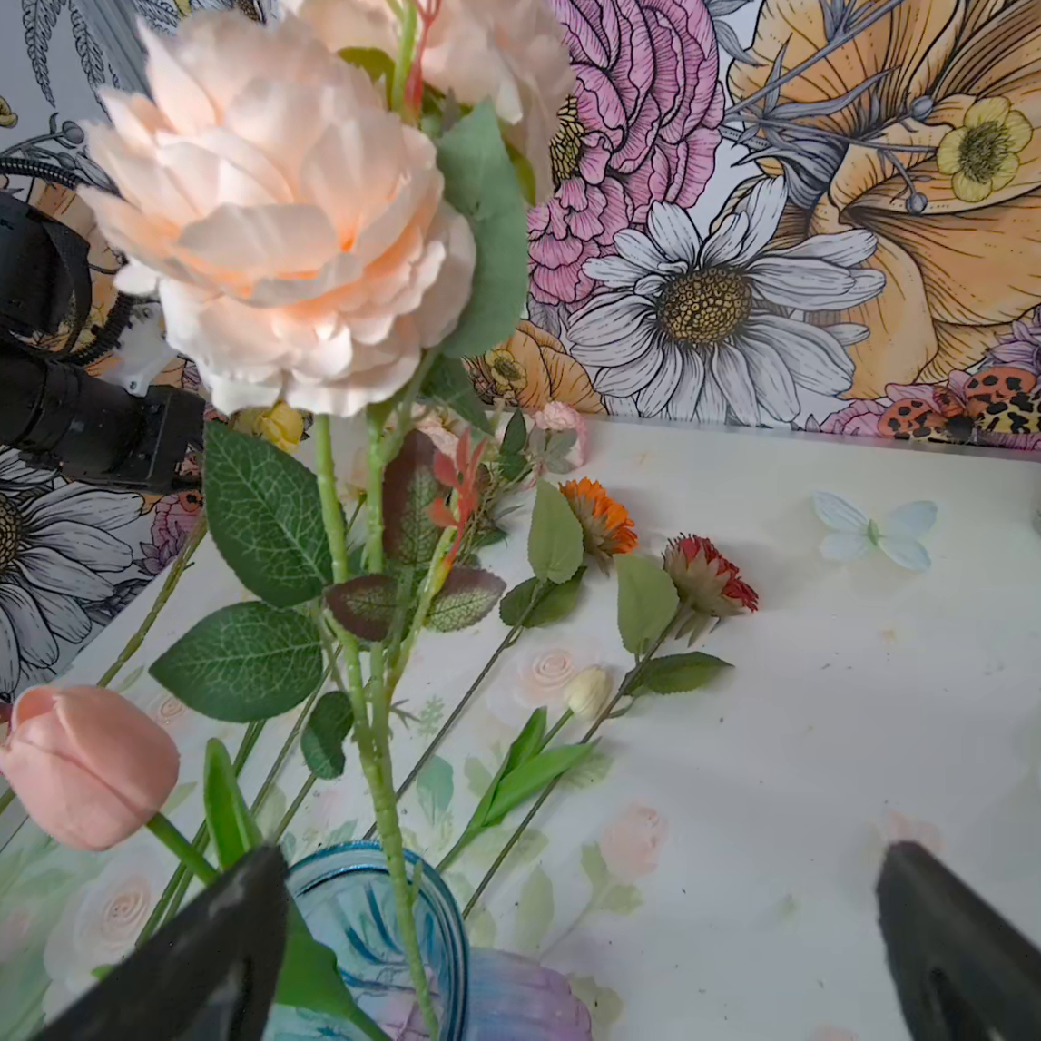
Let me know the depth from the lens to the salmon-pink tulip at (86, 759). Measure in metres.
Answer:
About 0.158 metres from the camera.
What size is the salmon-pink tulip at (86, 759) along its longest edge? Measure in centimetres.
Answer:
It comes to about 4.5 centimetres.
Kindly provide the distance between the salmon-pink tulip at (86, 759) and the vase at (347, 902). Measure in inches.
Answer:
They're about 4.3 inches apart.
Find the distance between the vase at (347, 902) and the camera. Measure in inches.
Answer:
9.0 inches or so.
